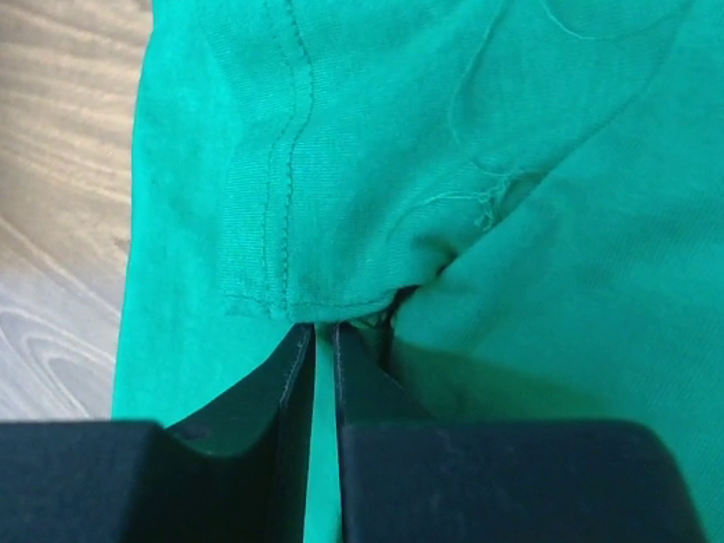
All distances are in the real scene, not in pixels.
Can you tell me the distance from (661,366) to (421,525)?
0.097 meters

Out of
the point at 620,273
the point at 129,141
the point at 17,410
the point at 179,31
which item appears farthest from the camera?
the point at 17,410

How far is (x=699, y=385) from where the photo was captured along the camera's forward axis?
0.106 m

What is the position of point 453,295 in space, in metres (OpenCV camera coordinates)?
(0.021, 0.005, 0.125)

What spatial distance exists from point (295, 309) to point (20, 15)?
0.708 feet

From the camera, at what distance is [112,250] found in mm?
218

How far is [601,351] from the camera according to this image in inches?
4.52

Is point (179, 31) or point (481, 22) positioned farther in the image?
point (179, 31)

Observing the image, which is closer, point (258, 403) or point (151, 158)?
point (258, 403)

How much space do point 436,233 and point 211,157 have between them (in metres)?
0.084

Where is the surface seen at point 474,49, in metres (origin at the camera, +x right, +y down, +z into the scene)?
(0.025, -0.049, 0.118)

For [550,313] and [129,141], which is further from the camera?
[129,141]

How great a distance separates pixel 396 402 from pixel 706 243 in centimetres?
6.7

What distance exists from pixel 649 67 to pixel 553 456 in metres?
0.097

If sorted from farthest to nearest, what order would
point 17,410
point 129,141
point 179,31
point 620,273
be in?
point 17,410 > point 129,141 > point 179,31 > point 620,273

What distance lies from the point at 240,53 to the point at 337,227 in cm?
6.0

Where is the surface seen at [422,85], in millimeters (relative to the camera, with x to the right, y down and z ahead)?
(14, -42, 123)

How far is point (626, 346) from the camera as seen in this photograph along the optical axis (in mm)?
113

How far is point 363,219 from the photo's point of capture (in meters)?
0.134

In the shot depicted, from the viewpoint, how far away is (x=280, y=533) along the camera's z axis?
8.4cm

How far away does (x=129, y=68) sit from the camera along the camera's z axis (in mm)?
199

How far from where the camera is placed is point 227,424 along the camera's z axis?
78mm

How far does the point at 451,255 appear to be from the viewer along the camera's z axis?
128mm
